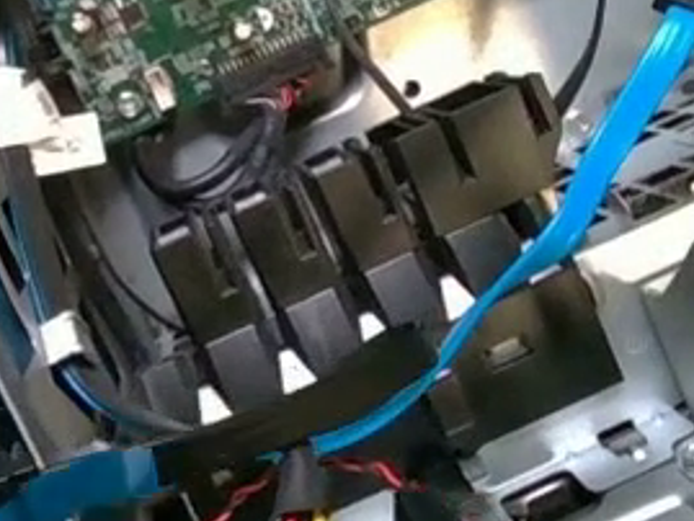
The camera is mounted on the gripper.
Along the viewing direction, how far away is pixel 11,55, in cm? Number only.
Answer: 24.0
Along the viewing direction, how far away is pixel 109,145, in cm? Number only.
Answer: 31.3
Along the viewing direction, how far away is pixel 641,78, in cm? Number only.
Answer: 20.7
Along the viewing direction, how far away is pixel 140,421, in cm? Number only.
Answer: 22.7
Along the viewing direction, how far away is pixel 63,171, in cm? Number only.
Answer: 24.3
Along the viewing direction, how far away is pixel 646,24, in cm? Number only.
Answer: 33.9
